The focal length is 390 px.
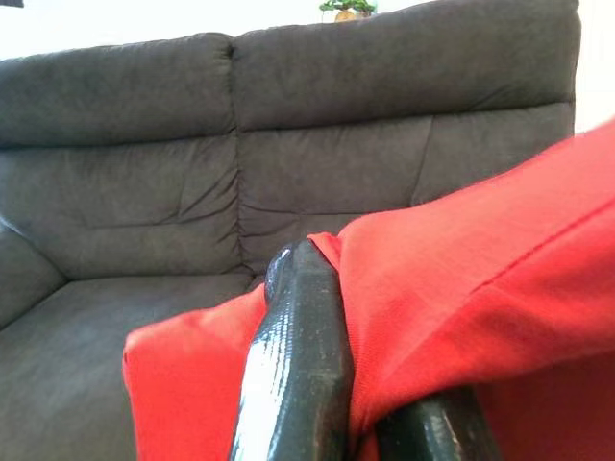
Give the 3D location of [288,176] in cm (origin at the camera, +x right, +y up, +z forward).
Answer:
(-4.6, 11.0, 81.2)

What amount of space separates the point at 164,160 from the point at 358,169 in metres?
0.427

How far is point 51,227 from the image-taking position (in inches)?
35.34

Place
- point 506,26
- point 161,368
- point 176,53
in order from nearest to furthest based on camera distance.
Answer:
1. point 161,368
2. point 506,26
3. point 176,53

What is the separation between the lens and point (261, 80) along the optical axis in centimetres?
78.0

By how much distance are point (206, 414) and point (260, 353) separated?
3.6cm

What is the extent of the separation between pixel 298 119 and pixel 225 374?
750mm

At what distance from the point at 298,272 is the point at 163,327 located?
4.8 centimetres

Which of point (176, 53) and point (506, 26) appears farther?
point (176, 53)

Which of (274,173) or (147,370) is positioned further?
(274,173)

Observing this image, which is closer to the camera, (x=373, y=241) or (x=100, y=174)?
(x=373, y=241)

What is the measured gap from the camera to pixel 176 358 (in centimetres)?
9.0

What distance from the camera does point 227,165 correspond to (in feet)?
2.772

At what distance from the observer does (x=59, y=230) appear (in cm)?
89.7

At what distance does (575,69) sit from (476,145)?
0.230 metres

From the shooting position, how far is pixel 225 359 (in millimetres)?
87

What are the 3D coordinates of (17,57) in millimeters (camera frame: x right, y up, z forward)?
(-651, 382, 862)

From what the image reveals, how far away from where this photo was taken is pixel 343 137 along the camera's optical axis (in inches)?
30.80

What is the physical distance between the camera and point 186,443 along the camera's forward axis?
0.264 feet

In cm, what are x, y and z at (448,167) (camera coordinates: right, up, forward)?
(26.4, 11.8, 74.5)

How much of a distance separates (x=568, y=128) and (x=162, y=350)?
0.871 m

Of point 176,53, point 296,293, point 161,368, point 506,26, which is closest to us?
point 296,293

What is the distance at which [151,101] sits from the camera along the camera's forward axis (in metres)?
0.822
